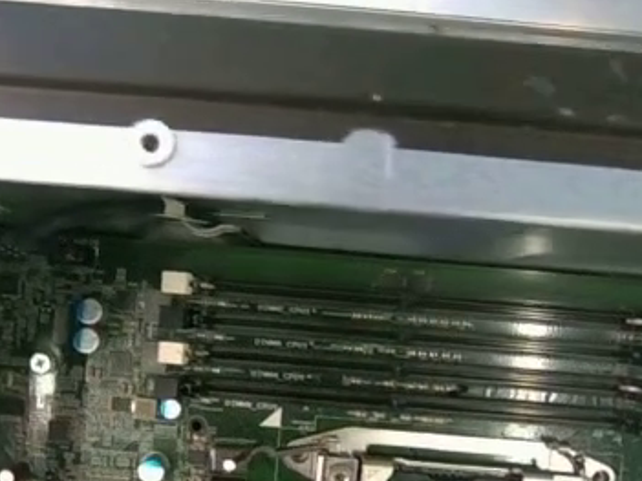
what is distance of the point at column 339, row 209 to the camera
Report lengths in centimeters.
7.9 cm.
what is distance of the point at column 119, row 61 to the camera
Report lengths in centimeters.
7.5 cm.
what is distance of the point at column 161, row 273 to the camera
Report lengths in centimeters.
22.0 cm.
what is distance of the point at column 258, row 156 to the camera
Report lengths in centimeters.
7.7 cm.
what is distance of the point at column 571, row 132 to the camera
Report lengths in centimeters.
8.1 cm.
